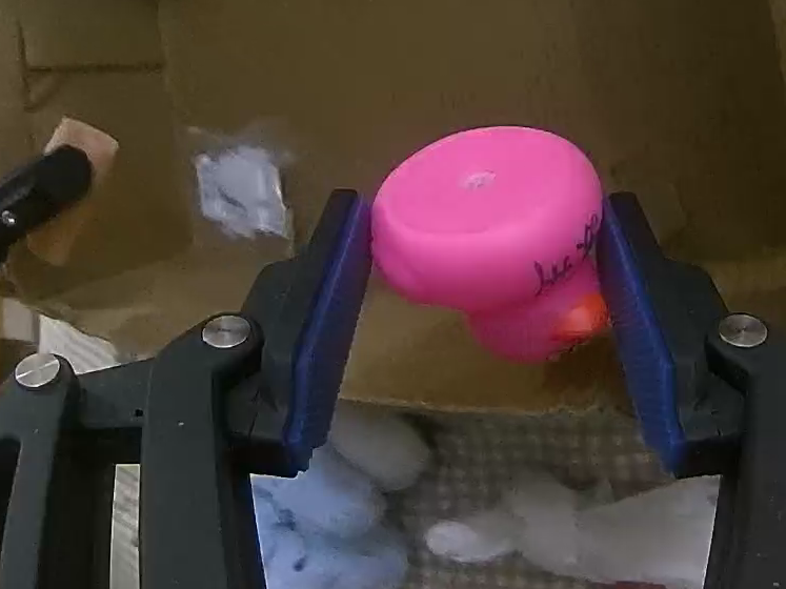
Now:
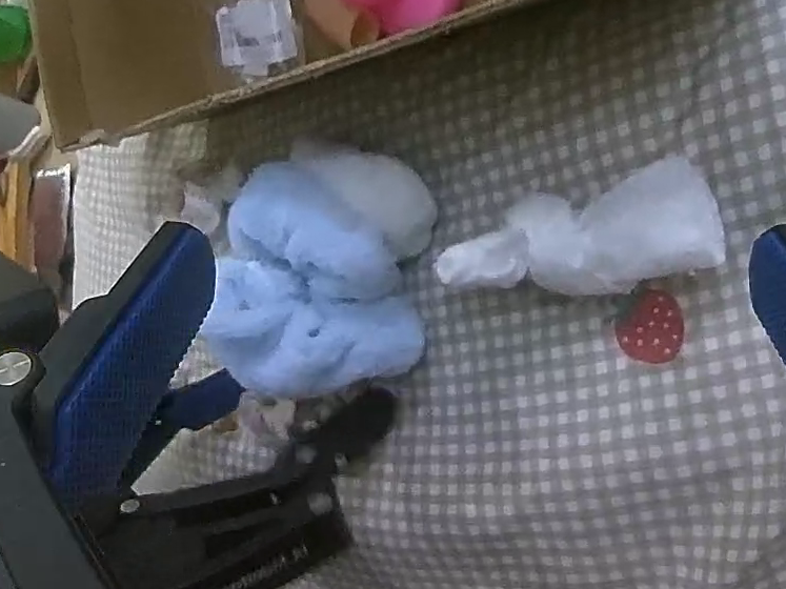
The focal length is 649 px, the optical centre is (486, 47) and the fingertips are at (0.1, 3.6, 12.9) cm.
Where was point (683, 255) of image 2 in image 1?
[678, 580]
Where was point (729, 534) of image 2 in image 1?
out of view
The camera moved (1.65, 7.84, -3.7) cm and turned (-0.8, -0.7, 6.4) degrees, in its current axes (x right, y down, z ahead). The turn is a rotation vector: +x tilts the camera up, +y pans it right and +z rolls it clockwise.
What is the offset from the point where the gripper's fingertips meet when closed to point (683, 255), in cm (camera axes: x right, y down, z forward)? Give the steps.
Match in image 1: (678, 580)
Lens distortion: too large to triangulate
Depth ≈ 16.3 cm
Right of the camera ≈ 5.3 cm
Down from the camera ≈ 5.6 cm
Offset = (right, down, depth) − fingertips = (5.3, 5.6, 16.3) − (0.1, 3.6, 12.9) = (5.2, 2.0, 3.4) cm
Between the fingers? no
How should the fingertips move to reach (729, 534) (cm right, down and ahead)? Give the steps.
Match in image 1: out of view, so can't triangulate
Depth ≈ 14.0 cm
Right of the camera ≈ 7.1 cm
Down from the camera ≈ 14.3 cm
Offset = (right, down, depth) − fingertips = (7.1, 14.3, 14.0) − (0.1, 3.6, 12.9) = (7.0, 10.7, 1.1) cm
Between the fingers? no
